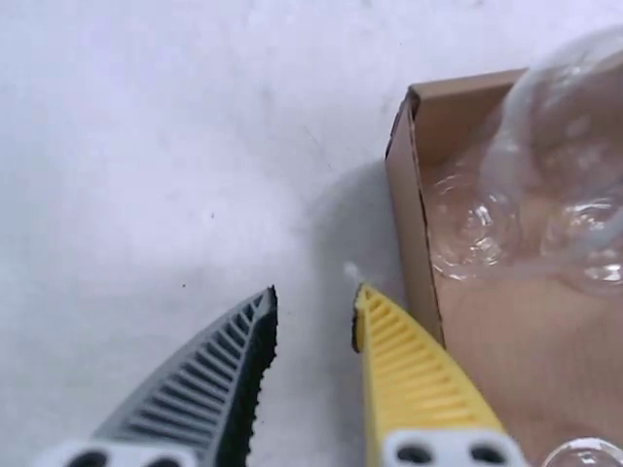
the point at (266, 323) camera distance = 11.8cm
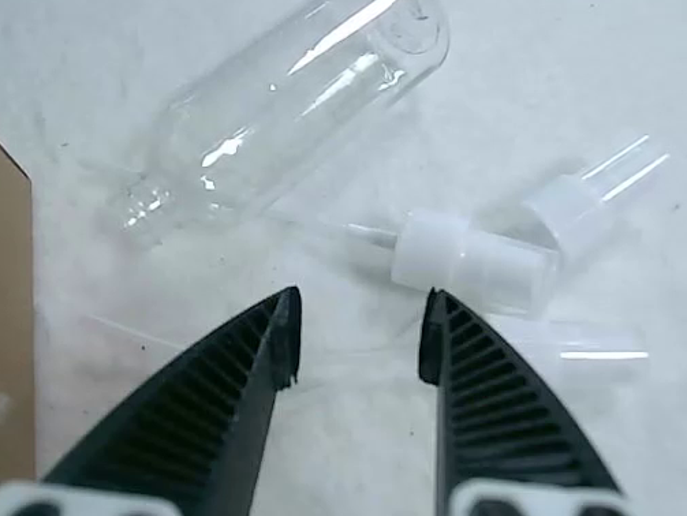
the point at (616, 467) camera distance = 17.8cm
